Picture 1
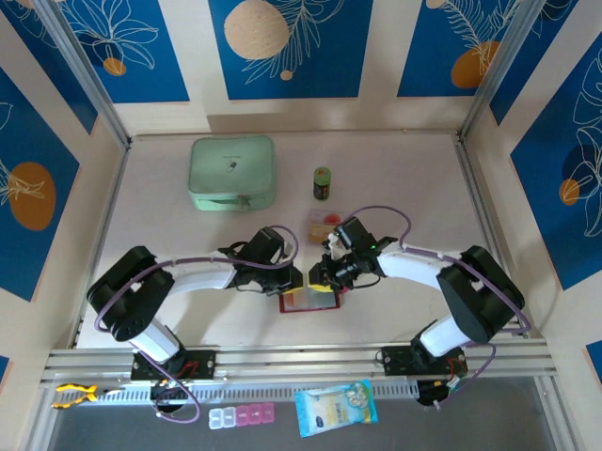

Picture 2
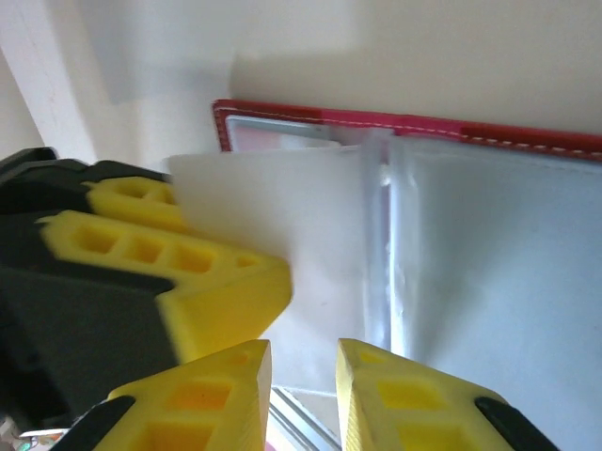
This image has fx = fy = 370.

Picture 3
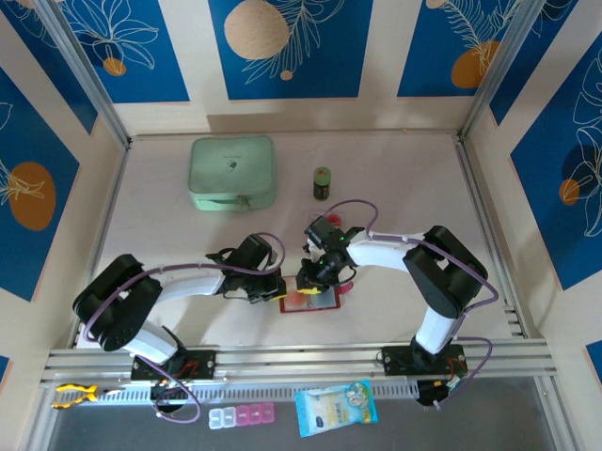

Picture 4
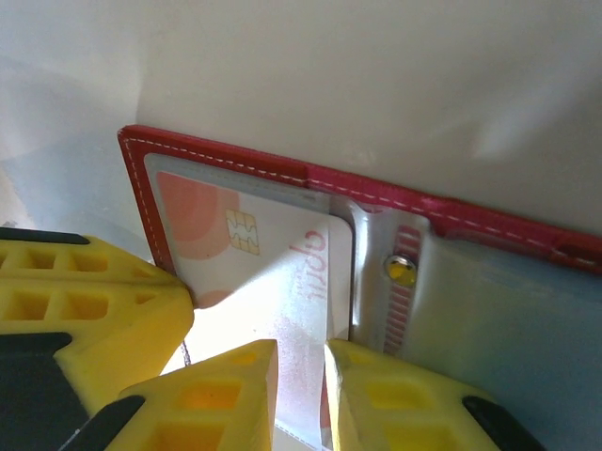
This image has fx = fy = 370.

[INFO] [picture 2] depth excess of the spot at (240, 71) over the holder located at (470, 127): 5.4cm
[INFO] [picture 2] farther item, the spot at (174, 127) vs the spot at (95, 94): the spot at (95, 94)
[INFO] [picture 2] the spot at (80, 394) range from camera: 9.1cm
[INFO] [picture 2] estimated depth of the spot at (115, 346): 8.5cm
